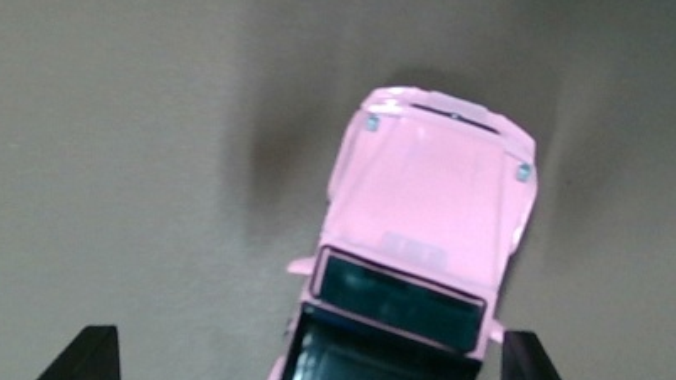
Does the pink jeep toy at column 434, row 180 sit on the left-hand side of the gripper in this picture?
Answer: No.
